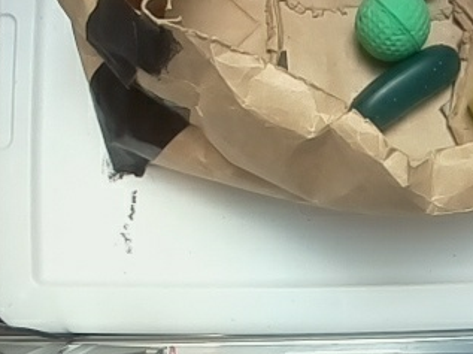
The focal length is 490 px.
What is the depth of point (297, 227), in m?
0.263
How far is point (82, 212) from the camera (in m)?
0.266
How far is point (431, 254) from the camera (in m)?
0.261
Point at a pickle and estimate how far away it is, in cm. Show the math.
Pixel: (406, 84)
Edge pixels: (394, 65), (420, 105)
Size in pixels = √((420 − 394)² + (105 − 65)²) = 48 px
Physical size ≈ 2.6 cm
Depth = focal length × physical size ÷ size in pixels = 490 × 2.6 ÷ 48 = 26.5 cm
